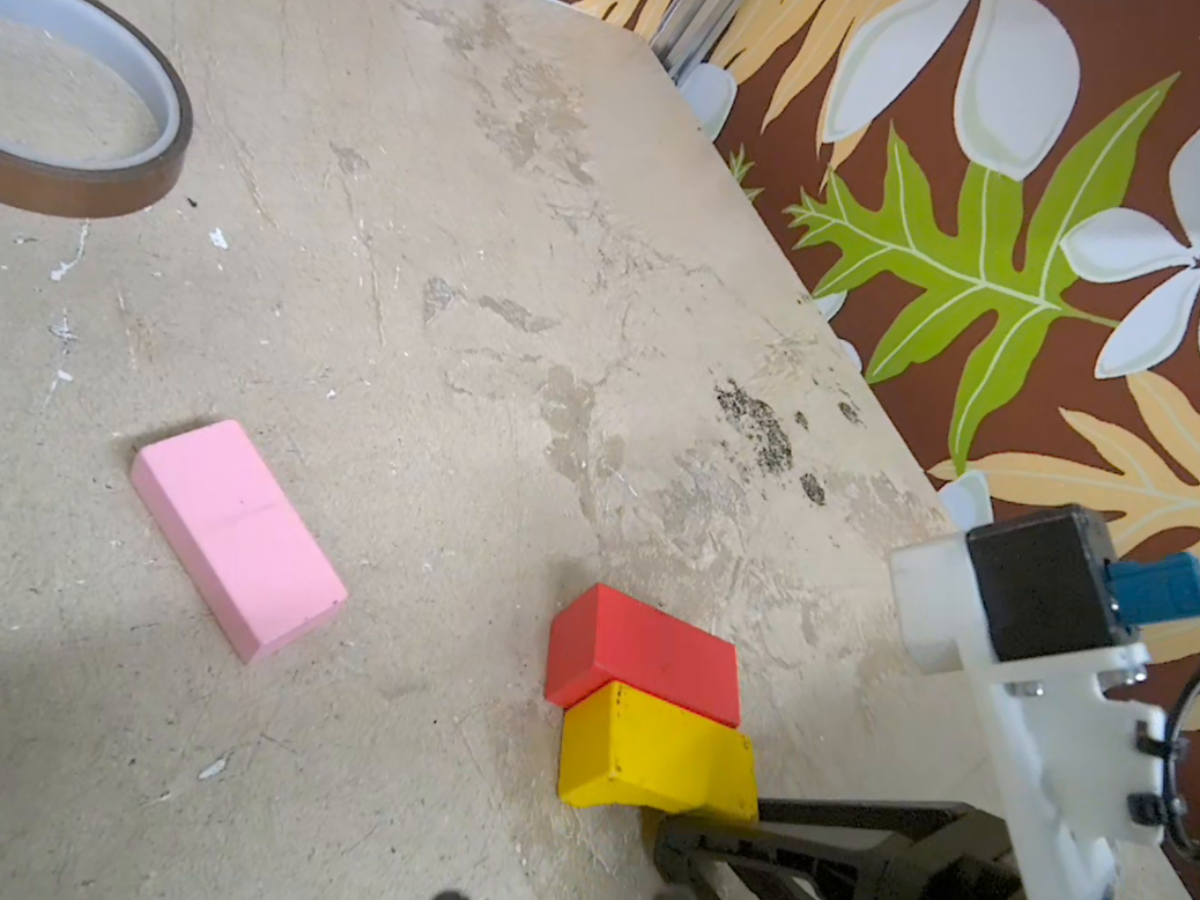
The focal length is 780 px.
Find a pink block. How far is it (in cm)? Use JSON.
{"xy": [237, 537], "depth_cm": 21.0}
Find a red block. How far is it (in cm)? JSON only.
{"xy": [615, 637], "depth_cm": 24.8}
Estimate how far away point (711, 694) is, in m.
0.261
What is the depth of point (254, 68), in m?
0.331
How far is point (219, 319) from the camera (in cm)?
25.8
